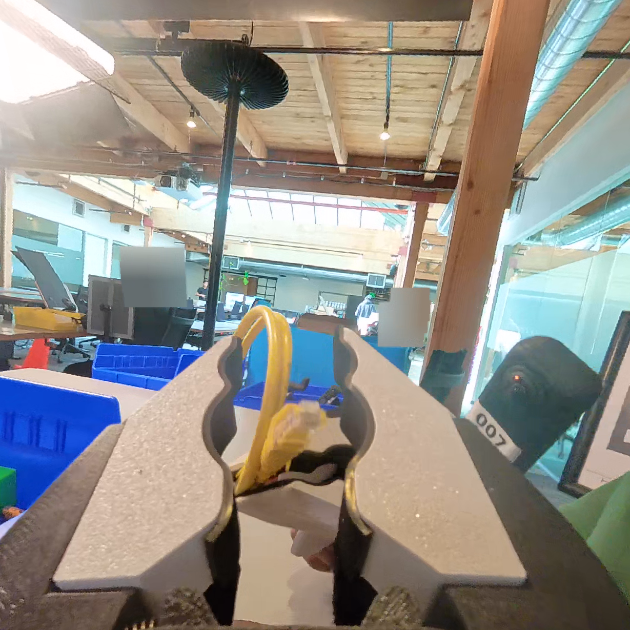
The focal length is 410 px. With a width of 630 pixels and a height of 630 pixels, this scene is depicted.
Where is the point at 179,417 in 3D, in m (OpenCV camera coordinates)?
(-0.031, 0.024, 0.089)

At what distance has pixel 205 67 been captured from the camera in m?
1.64

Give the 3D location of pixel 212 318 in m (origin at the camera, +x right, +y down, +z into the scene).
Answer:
(-0.426, 0.042, 1.679)

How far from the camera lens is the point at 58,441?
0.984 ft

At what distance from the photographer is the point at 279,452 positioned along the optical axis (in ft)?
0.48

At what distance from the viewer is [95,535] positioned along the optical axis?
0.06m

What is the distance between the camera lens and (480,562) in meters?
0.06

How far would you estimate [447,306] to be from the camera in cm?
177.0

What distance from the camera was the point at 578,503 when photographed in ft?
1.31

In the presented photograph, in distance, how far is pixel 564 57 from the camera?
2632 mm

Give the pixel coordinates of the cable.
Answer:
(272,383)

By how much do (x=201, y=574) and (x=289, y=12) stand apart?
2.51 meters
